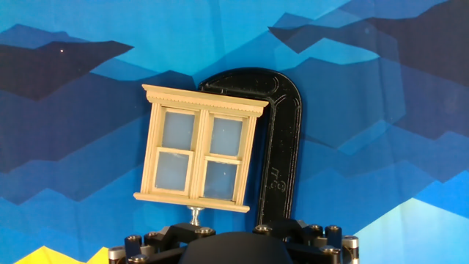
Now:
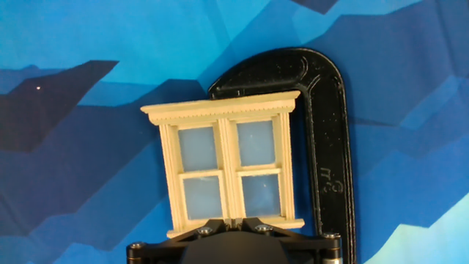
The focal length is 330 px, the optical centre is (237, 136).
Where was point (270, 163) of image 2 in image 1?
[233, 155]
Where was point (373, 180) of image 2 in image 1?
[310, 187]
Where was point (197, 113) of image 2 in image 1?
[186, 99]
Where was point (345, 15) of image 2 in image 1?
[313, 58]
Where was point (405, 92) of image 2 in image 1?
[346, 124]
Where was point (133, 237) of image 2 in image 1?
[102, 193]
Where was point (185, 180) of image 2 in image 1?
[160, 153]
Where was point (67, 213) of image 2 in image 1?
[51, 159]
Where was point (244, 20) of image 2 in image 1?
[238, 42]
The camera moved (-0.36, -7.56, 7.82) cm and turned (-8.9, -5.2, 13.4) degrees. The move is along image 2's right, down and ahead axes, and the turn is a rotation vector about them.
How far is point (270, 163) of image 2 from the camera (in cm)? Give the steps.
In image 1: (233, 155)
Lens distortion: small
Without the rotation = (233, 155) rotated by (8.9, 5.2, -13.4) degrees = (261, 101)
Parallax in y = 101 - 163 = -62 px
Pixels from centre = 101 - 136 = -35 px
Depth = (focal length × move down - pixels from centre × move ahead) / parallax = (330 × (-7.56) - (-35) × 7.82) / (-62) = (-2494.8 - (-273.7)) / (-62) = -2221.1 / (-62) = 35.8 cm
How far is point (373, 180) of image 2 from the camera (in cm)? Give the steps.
In image 1: (310, 187)
Lens distortion: small
Without the rotation = (310, 187) rotated by (8.9, 5.2, -13.4) degrees = (345, 114)
Parallax in y = 114 - 180 = -66 px
Pixels from centre = 114 - 136 = -22 px
Depth = (focal length × move down - pixels from centre × move ahead) / parallax = (330 × (-7.56) - (-22) × 7.82) / (-66) = (-2494.8 - (-172.04)) / (-66) = -2322.76 / (-66) = 35.2 cm
